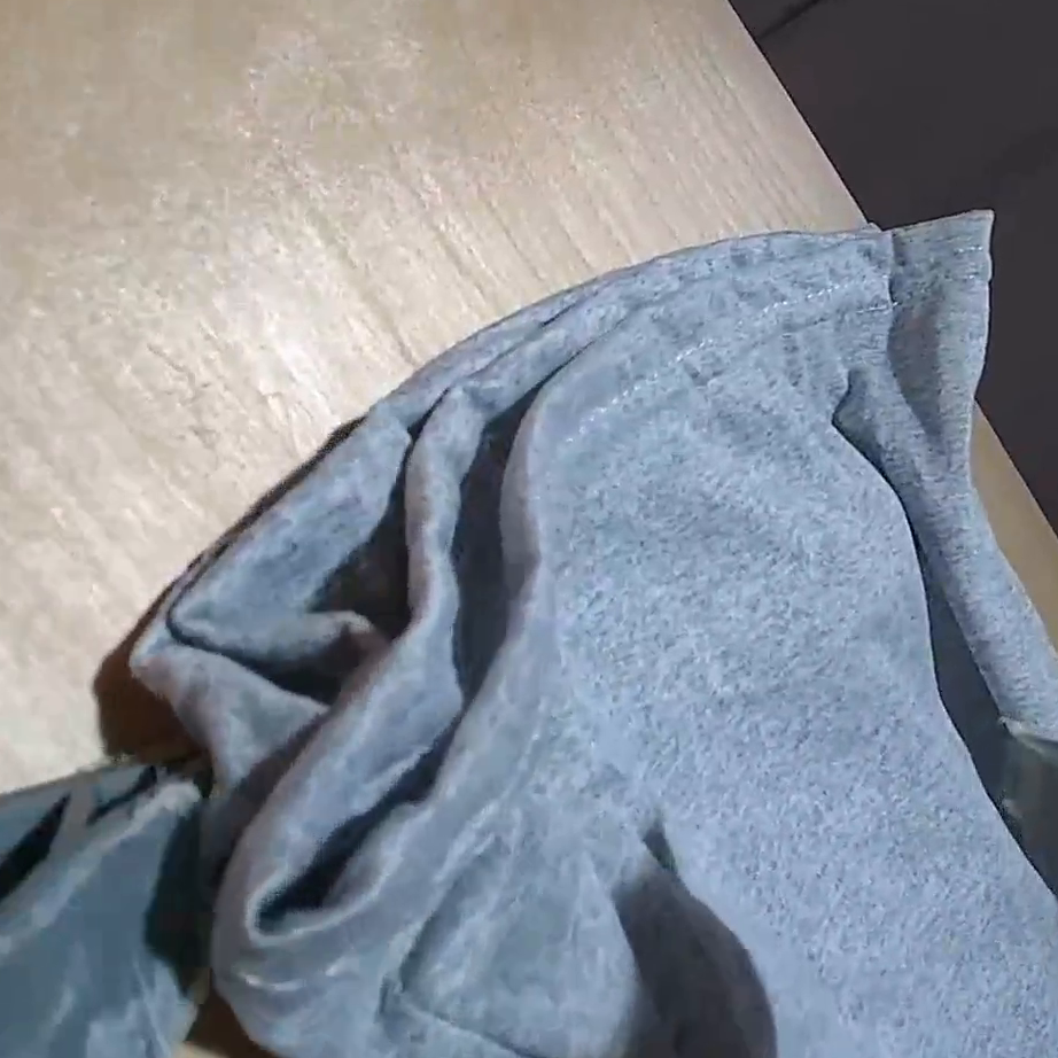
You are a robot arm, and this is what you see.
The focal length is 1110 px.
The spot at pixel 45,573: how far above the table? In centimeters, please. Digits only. 0.0
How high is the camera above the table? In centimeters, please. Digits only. 11.3
